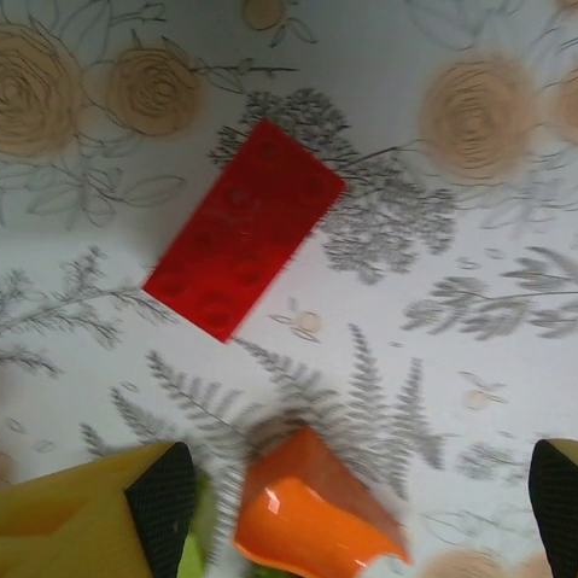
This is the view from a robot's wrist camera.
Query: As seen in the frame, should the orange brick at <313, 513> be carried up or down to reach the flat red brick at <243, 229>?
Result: Up.
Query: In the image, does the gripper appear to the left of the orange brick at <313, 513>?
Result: No.
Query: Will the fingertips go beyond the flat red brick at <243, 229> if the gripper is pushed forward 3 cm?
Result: No.
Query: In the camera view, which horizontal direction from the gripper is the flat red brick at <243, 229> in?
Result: Left.
